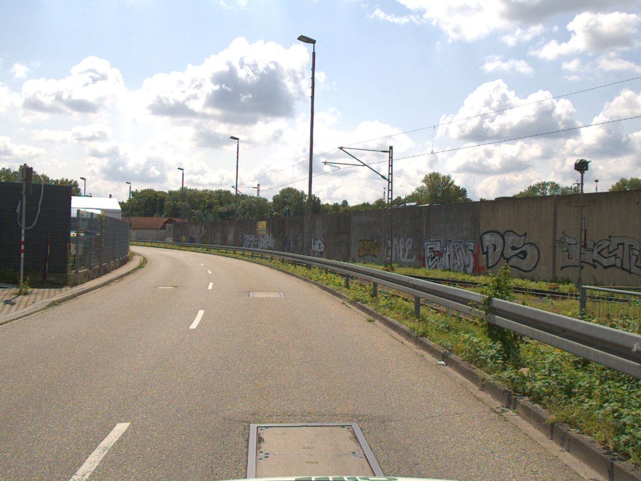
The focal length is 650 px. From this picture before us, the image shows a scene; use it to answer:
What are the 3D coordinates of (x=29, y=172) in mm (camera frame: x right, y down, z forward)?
(-9049, -2019, 19961)

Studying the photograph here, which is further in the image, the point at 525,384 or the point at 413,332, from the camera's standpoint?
the point at 413,332

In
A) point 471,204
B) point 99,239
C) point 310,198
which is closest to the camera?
point 99,239

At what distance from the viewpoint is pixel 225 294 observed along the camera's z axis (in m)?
18.6

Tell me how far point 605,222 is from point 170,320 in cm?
2197

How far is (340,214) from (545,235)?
26.0 metres

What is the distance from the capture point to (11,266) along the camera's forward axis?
1941 cm

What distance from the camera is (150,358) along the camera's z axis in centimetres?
852

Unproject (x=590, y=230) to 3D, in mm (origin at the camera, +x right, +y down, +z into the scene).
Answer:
(12072, -442, 29108)

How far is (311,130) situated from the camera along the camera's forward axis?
95.8 ft

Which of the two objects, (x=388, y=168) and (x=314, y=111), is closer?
(x=314, y=111)

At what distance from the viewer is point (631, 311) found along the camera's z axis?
721 cm

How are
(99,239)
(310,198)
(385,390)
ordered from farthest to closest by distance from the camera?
(310,198)
(99,239)
(385,390)

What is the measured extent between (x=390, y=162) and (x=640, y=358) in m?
37.1

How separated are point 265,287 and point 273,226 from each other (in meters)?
54.1

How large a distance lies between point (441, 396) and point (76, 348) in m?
5.51

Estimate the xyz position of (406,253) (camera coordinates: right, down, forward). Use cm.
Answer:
(587, 82, 4447)

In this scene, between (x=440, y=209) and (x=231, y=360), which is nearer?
(x=231, y=360)

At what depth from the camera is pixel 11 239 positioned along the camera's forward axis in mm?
19408

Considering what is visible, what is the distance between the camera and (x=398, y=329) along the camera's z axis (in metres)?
11.1

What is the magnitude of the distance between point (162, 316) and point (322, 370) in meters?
6.28

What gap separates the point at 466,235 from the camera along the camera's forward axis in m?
37.8

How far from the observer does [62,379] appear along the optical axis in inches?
281
